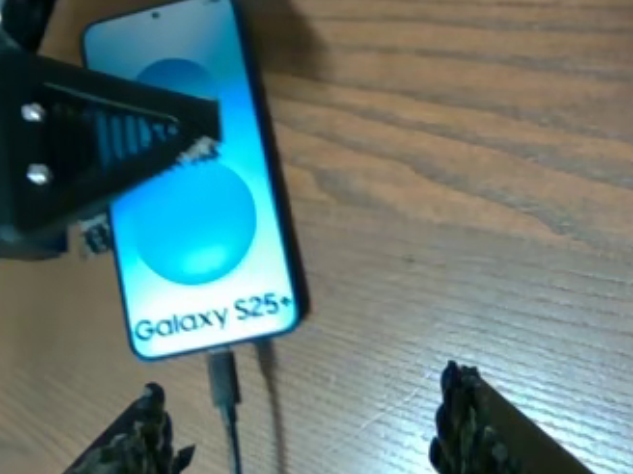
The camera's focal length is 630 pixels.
Left or right of the claw is the phone? Answer: Left.
How far forward along the approach axis does the phone sit relative to the gripper's fingertips? Answer: 162 millimetres.
